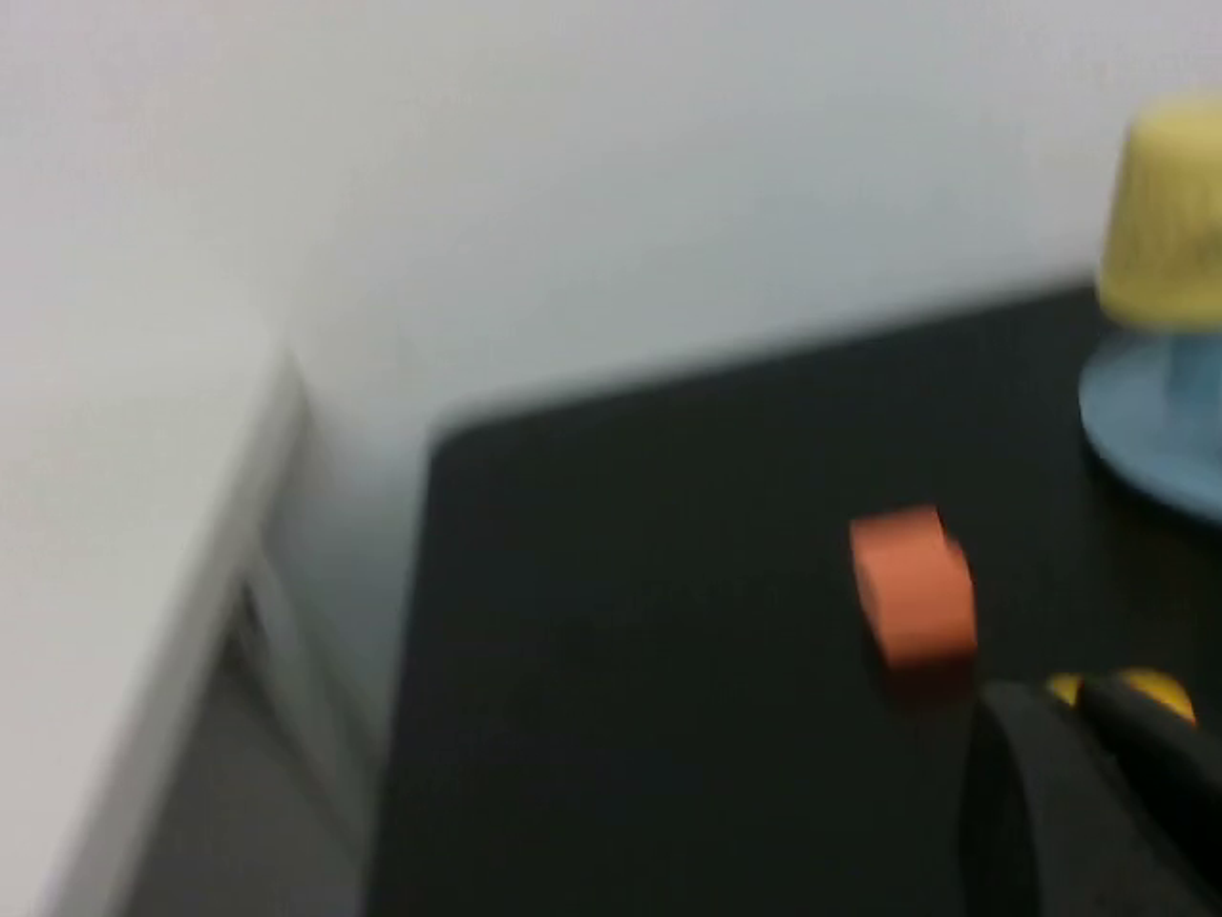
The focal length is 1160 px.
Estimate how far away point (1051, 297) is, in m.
0.681
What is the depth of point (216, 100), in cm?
63.3
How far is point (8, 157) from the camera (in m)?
0.644
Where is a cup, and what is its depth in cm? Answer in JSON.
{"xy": [1169, 213], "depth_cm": 48.5}
